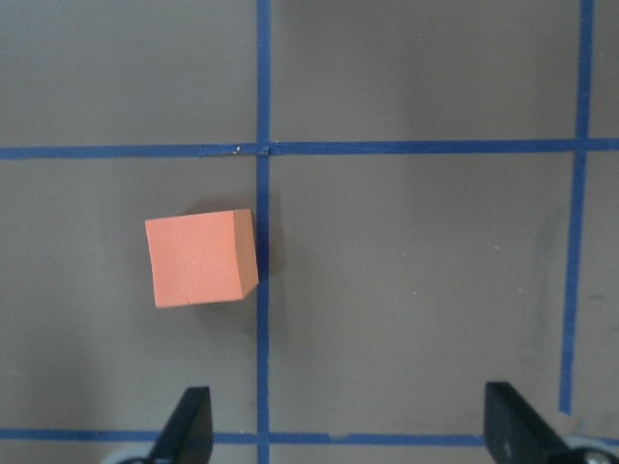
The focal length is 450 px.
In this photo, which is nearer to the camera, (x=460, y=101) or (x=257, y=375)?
(x=460, y=101)

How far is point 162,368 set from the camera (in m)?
0.37

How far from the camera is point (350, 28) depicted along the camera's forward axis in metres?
0.34

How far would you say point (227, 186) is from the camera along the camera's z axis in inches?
13.86

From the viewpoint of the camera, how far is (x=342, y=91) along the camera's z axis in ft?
1.12

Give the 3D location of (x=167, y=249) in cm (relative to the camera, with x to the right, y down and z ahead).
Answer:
(-9.5, 1.1, 29.8)

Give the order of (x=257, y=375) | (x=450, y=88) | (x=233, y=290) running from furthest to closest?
(x=257, y=375), (x=450, y=88), (x=233, y=290)

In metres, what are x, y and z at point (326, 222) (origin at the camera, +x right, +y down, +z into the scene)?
(0.012, -0.009, 0.351)

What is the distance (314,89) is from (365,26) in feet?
0.19

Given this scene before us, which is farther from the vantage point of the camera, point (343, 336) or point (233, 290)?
point (343, 336)

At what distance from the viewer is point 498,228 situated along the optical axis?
34.6cm

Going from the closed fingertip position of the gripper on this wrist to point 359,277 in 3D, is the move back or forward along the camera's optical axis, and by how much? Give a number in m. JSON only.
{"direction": "forward", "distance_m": 0.194}

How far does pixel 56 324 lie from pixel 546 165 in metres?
0.41

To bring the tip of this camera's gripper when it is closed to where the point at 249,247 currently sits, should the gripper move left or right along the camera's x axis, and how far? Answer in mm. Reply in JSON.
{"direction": "left", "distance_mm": 58}

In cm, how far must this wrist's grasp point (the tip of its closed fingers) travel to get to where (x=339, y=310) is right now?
19.7

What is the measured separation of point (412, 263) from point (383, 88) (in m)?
0.14

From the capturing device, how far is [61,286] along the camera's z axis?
366mm

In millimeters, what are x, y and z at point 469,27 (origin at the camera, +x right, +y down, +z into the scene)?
(118, -153, 333)

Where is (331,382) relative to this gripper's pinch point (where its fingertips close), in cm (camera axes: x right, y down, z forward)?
(0.4, 6.3, 20.3)

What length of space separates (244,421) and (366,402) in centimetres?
10.1

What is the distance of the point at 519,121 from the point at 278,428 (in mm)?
308

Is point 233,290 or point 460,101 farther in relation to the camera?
point 460,101

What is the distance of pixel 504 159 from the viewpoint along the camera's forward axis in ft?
1.12

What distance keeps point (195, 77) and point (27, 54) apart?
0.13m

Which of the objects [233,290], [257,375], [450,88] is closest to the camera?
[233,290]

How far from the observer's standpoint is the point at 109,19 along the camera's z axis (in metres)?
0.34

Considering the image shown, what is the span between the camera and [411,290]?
35.4 centimetres
